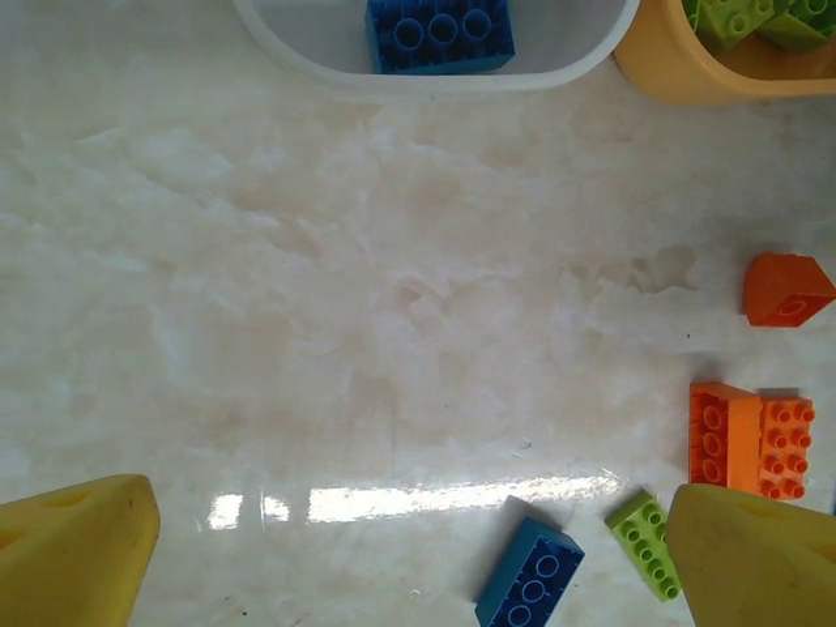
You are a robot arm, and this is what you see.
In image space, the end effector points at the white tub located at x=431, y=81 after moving up.
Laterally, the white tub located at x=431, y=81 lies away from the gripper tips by 7 millimetres right.
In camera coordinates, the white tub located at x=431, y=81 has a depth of 194 millimetres.
